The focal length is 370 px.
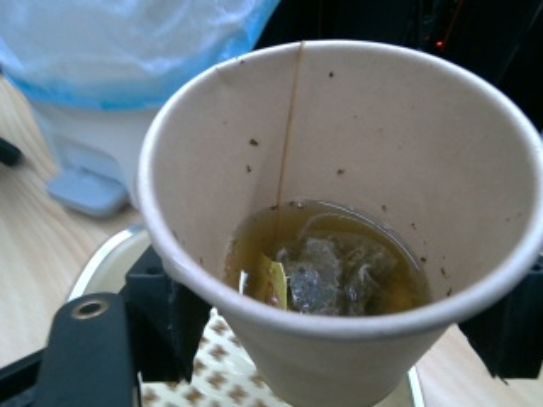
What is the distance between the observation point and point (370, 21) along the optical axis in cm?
156.1

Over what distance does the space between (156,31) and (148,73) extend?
0.027 m

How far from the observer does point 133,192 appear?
1.147ft

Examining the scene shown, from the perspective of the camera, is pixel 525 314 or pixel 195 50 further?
pixel 195 50

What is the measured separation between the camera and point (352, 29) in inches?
63.78

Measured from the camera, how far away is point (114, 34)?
23.0 cm

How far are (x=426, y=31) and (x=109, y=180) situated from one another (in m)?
1.958

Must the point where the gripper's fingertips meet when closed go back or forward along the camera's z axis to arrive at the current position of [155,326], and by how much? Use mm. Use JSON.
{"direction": "back", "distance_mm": 41}

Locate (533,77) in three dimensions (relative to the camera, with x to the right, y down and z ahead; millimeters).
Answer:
(1324, -639, 1773)

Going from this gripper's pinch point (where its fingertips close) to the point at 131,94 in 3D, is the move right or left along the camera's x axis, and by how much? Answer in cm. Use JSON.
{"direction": "left", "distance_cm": 11.2}

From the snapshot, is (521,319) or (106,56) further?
(106,56)

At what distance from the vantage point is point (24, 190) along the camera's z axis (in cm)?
37.5

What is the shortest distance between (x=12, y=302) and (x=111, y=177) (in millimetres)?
127

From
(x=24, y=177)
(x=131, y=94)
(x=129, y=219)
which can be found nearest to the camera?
(x=131, y=94)

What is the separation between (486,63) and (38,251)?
1797 mm

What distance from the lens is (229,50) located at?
263mm

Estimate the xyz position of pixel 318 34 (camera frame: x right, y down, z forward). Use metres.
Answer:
(0.214, -0.769, 1.664)

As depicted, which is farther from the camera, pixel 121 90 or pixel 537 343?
pixel 121 90

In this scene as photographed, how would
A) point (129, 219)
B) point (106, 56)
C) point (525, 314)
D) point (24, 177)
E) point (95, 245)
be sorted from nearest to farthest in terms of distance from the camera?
point (525, 314), point (106, 56), point (95, 245), point (129, 219), point (24, 177)

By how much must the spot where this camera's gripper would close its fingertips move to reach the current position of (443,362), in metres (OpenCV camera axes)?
(0.121, 0.120, 0.172)

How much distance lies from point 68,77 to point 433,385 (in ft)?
1.123

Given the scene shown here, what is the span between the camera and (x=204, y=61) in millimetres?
260

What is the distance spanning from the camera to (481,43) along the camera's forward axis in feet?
5.312

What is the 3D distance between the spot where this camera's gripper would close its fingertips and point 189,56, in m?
0.192

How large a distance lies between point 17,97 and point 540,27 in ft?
6.671

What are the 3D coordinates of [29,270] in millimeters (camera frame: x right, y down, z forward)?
(-197, 55, 312)

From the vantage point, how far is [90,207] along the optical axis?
1.079ft
